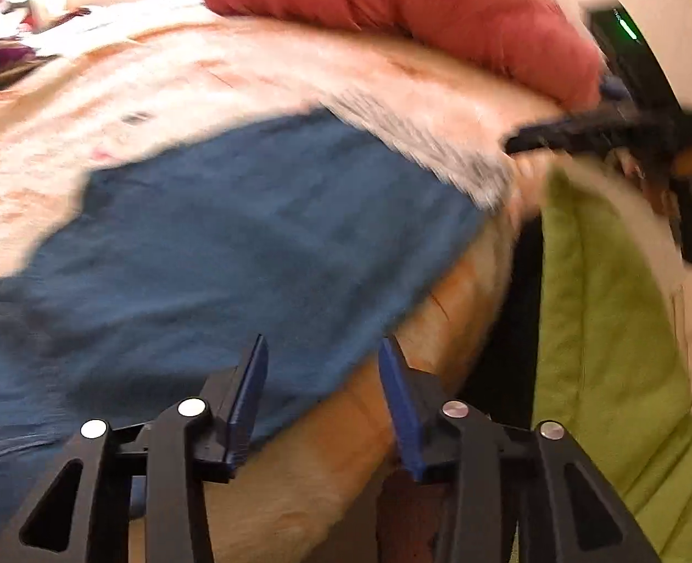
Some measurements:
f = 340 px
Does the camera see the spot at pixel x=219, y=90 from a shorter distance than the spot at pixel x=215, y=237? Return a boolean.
false
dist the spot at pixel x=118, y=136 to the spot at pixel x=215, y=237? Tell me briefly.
~21.9 cm
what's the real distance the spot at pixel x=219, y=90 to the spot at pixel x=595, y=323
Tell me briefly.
About 45.8 cm.
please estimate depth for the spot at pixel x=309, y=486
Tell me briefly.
The depth is 13.7 cm.
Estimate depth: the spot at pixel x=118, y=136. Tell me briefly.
Estimated at 27.0 cm.
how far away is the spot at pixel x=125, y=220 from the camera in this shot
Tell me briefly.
Estimated at 18.3 cm.
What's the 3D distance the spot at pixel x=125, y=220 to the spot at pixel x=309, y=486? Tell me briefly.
Looks like 19.1 cm.
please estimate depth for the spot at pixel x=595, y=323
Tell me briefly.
About 18.3 cm from the camera.
